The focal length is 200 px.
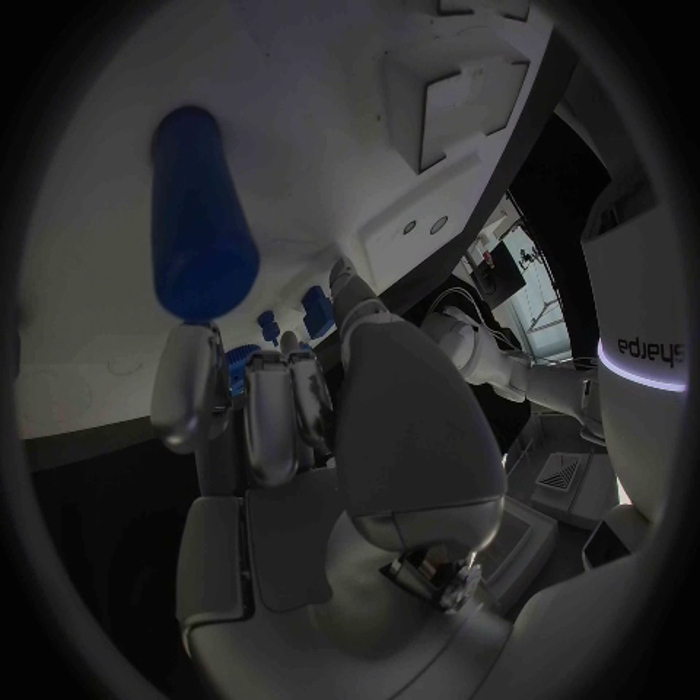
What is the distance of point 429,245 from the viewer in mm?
214

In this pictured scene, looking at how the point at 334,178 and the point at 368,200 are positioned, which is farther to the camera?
the point at 368,200

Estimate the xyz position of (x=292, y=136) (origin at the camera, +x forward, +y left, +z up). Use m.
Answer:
(0.049, 0.018, 0.057)

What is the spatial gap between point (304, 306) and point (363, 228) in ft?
0.208

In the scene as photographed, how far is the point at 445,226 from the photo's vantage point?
0.188 metres

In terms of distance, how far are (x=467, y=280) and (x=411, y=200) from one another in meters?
1.538

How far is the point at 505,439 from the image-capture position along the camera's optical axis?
1042 millimetres

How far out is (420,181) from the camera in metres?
0.111

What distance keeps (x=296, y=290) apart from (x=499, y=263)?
1719mm

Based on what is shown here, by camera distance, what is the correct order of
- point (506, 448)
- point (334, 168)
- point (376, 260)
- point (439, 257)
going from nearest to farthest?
1. point (334, 168)
2. point (376, 260)
3. point (439, 257)
4. point (506, 448)

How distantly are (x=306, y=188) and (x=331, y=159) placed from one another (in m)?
0.015

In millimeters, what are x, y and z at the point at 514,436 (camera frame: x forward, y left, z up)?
(1072, -1242, -517)

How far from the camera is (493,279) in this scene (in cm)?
129.8

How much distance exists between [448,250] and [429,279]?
4.61 inches

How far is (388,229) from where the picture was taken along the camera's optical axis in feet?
0.438

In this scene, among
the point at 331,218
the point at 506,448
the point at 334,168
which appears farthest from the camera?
the point at 506,448

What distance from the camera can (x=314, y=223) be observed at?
0.320 ft

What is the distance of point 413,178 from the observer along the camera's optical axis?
10.6 cm

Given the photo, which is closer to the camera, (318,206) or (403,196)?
(318,206)

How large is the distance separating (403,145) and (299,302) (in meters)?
0.110

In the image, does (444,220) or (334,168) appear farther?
(444,220)

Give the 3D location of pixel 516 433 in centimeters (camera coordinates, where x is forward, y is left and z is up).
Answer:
(107.1, -127.1, -50.3)

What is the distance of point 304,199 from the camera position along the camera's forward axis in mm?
79
